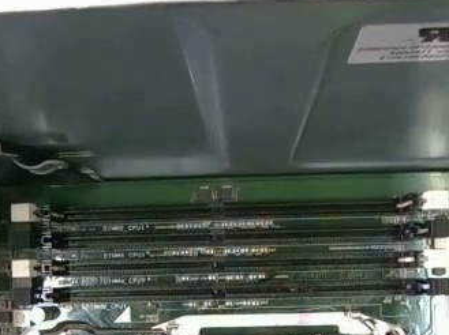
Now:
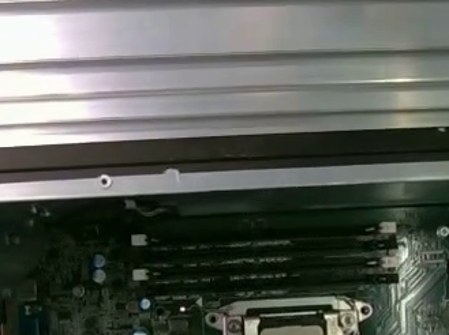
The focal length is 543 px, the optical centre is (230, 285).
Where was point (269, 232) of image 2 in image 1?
[240, 206]
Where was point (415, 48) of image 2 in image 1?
out of view
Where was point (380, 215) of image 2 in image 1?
[422, 183]
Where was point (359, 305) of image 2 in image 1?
[383, 328]
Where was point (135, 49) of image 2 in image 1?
out of view
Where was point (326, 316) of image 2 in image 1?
out of view
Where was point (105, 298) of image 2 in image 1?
out of view
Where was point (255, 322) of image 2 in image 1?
out of view
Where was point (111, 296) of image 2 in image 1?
out of view
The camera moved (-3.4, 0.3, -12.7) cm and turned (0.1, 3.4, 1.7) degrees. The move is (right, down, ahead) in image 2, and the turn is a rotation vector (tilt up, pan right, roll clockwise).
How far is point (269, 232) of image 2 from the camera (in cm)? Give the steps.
Match in image 1: (240, 206)
Lens distortion: small
Corrected for the turn = (240, 206) rotated by (-0.1, -3.4, -1.7) degrees = (205, 207)
Shift in x = 205 - 269 = -64 px
Pixels from centre = 205 - 230 = -25 px
Depth = (focal length * move right - pixels from centre * move ahead) / shift = (543 * (-3.4) - (-25) * (-12.7)) / (-64) = (-1846.2 - 317.5) / (-64) = -2163.7 / (-64) = 33.8 cm
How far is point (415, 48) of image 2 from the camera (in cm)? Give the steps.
Match in image 1: out of view, so can't triangulate
Depth by eye ~ 35.9 cm
